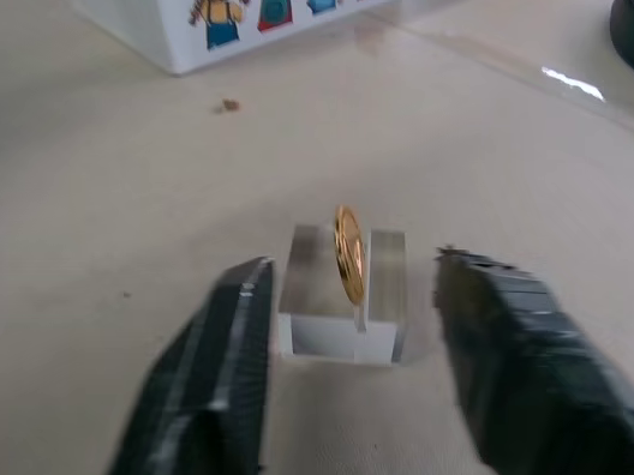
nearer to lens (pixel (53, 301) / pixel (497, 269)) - Pixel (497, 269).
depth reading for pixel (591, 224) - 14.8 cm.
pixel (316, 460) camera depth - 9.7 cm.
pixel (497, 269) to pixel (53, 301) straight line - 11.2 cm.
